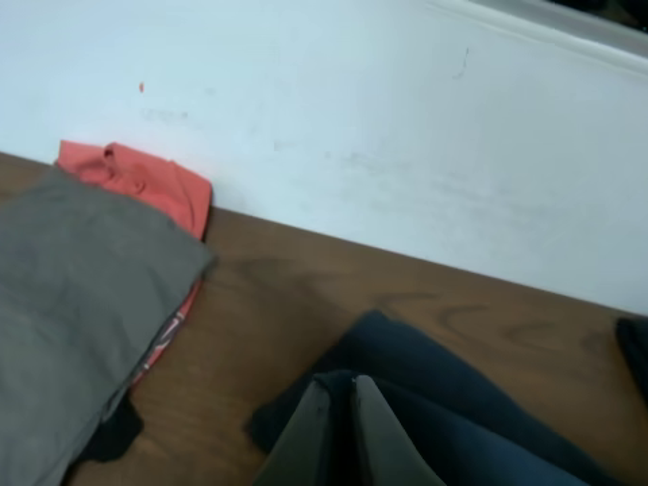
[INFO] the surface at x=184, y=114 ↔ the surface at x=83, y=263 distance: 22 cm
[INFO] the surface at x=83, y=263 vs the surface at x=575, y=253 nearer camera: the surface at x=83, y=263
[INFO] the surface at x=159, y=384 / the surface at x=77, y=161 distance: 32 cm
[INFO] the surface at x=578, y=299 depth value: 71 cm
[INFO] farther from lens, the surface at x=77, y=161 or the surface at x=139, y=324: the surface at x=77, y=161
[INFO] the surface at x=159, y=384 depth (from camera): 48 cm
